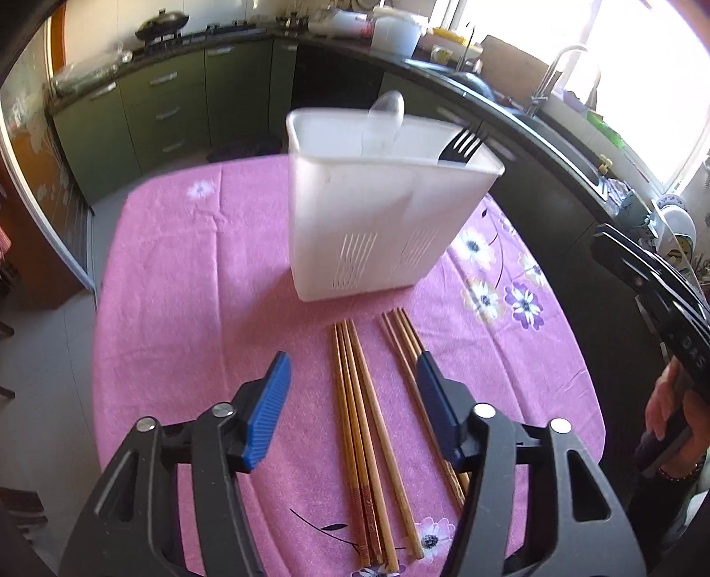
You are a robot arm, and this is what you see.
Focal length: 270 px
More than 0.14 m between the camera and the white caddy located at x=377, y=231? Yes.
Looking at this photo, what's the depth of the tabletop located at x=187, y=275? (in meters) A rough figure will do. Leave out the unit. 0.24
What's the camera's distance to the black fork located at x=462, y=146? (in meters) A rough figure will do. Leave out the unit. 0.18
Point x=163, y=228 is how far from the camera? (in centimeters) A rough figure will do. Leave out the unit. 27
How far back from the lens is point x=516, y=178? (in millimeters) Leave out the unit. 596
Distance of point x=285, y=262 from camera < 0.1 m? No.
